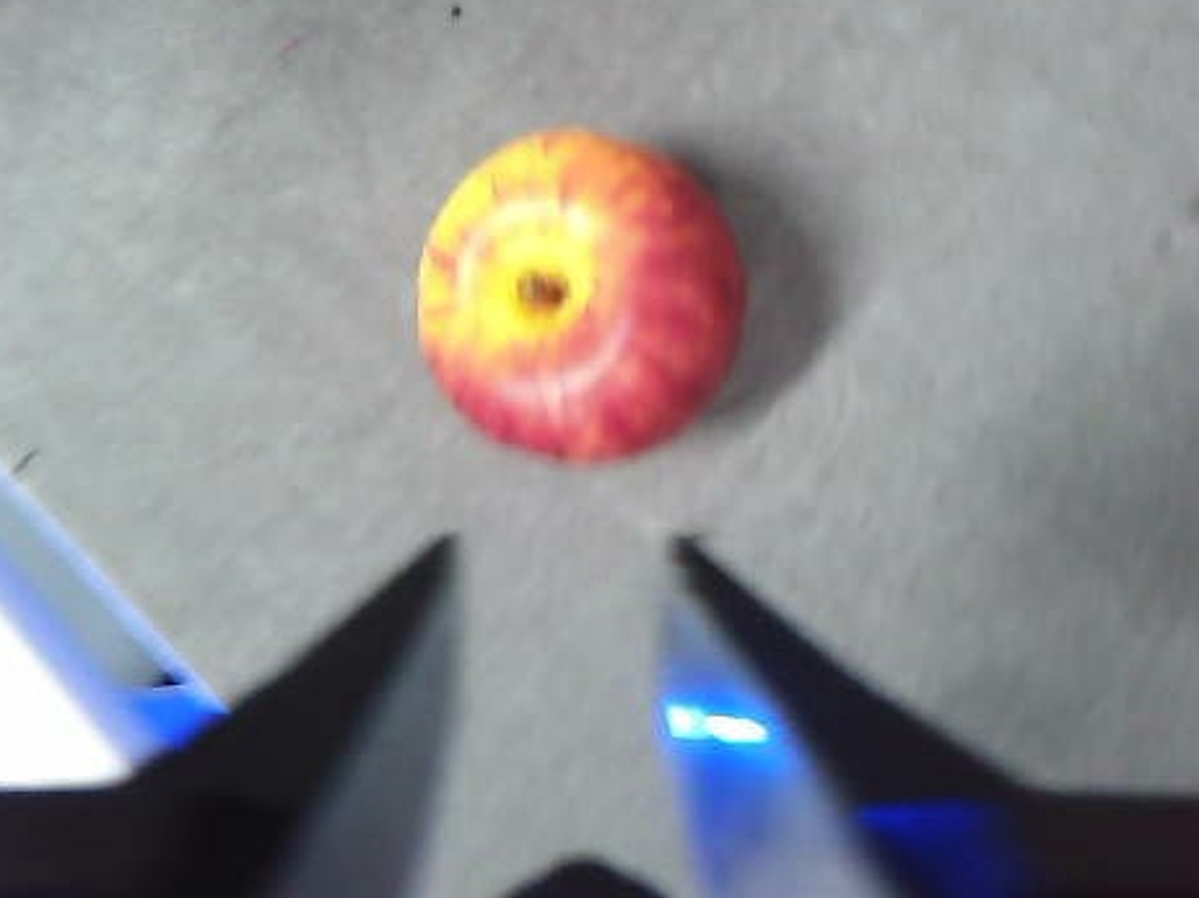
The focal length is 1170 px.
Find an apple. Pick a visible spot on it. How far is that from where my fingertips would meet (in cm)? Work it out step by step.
Where the fingertips would meet: pixel (567, 561), depth ≈ 13.4 cm
Apple: pixel (580, 297), depth ≈ 24.9 cm
Ahead = object depth - fingertip depth = 24.9 - 13.4 = 11.5 cm
Right of the fingertips ≈ 0.3 cm
Down from the fingertips ≈ -3.4 cm
Total distance = sqrt(ahead^2 + right^2 + down^2) = sqrt(11.5^2 + 0.3^2 + (-3.4)^2) = 12.0 cm
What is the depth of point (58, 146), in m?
0.351
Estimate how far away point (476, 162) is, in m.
0.321
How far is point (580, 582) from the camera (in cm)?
29.7
